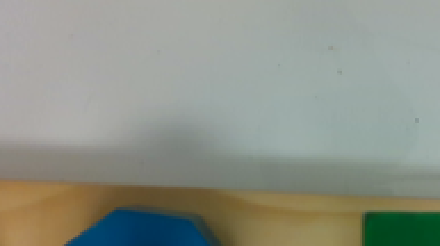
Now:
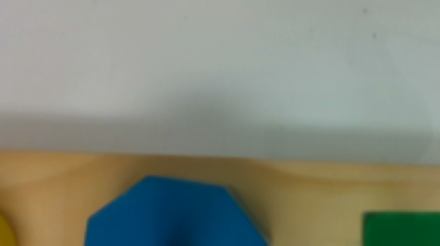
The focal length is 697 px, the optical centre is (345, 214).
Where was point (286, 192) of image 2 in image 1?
[252, 222]
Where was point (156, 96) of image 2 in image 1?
[129, 127]
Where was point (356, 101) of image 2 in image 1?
[322, 134]
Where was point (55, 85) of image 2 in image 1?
[32, 116]
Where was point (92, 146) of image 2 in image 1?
[67, 175]
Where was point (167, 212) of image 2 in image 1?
[136, 244]
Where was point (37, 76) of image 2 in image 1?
[15, 107]
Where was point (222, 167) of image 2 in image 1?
[191, 197]
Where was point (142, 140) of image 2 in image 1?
[115, 169]
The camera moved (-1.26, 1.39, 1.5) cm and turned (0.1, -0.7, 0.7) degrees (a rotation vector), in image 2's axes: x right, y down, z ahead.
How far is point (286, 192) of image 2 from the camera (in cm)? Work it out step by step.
Same point in image 1: (252, 222)
Lens distortion: small
With the camera's turn undone = (252, 222) rotated by (-0.1, 0.7, -0.7) degrees = (261, 224)
Parallax in y = 224 − 192 = 32 px
Pixels from centre = 224 − 214 = 10 px
Depth = (focal length × move down − pixels from centre × move ahead) / parallax = (697 × 1.39 − 10 × 1.5) / 32 = (968.83 − 15) / 32 = 953.83 / 32 = 29.8 cm
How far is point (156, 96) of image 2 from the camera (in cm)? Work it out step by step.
Same point in image 1: (129, 127)
Lens distortion: small
With the camera's turn undone = (129, 127) rotated by (-0.1, 0.7, -0.7) degrees = (137, 131)
Parallax in y = 131 − 96 = 35 px
Pixels from centre = 131 − 214 = -83 px
Depth = (focal length × move down − pixels from centre × move ahead) / parallax = (697 × 1.39 − (-83) × 1.5) / 35 = (968.83 − (-124.5)) / 35 = 1093.33 / 35 = 31.2 cm
